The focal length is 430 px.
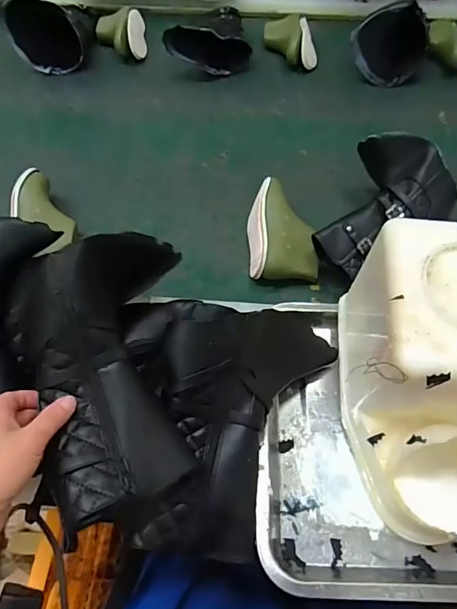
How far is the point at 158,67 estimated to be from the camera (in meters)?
0.946

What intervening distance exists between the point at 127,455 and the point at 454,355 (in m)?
0.263

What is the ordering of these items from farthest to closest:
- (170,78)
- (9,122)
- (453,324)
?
(170,78), (9,122), (453,324)

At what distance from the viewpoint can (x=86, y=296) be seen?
1.200ft

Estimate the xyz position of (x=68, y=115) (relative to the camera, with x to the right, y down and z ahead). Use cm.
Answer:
(-30.7, -36.4, 82.9)

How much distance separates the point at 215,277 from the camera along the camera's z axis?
62.9 cm

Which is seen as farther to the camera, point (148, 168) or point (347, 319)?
point (148, 168)

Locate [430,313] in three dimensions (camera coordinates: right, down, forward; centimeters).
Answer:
(15.4, 0.7, 32.9)

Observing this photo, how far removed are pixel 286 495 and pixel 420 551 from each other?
12.7cm

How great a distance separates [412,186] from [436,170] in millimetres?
39

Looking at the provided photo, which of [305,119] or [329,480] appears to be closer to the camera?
[329,480]

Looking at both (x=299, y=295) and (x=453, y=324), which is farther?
(x=299, y=295)

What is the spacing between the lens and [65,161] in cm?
75.4

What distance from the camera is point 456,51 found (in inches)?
35.34

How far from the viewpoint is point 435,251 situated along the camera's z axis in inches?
14.00

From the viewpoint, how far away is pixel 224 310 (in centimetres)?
45.2

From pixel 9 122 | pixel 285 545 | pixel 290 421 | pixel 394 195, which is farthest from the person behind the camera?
pixel 9 122

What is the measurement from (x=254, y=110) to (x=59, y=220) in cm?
45.9

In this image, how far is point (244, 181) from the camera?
72.1cm

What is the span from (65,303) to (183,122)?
581mm

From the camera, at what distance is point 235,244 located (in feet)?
2.155

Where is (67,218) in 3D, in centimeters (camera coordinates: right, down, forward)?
(-24.1, -12.9, 64.6)

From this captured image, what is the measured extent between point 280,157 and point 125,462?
23.38 inches
